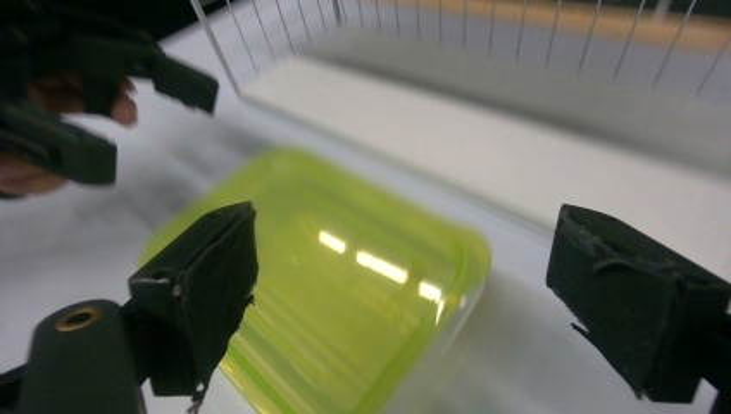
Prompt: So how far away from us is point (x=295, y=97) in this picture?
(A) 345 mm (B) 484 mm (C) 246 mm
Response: A

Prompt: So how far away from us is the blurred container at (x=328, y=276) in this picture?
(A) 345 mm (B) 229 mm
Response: B

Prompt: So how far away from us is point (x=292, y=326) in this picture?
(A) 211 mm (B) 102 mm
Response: A

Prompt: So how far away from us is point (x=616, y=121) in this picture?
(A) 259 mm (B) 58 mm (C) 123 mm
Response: A

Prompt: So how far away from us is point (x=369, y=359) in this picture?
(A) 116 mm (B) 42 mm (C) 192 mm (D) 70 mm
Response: C

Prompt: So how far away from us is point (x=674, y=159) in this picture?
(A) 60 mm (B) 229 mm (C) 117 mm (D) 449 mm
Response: B

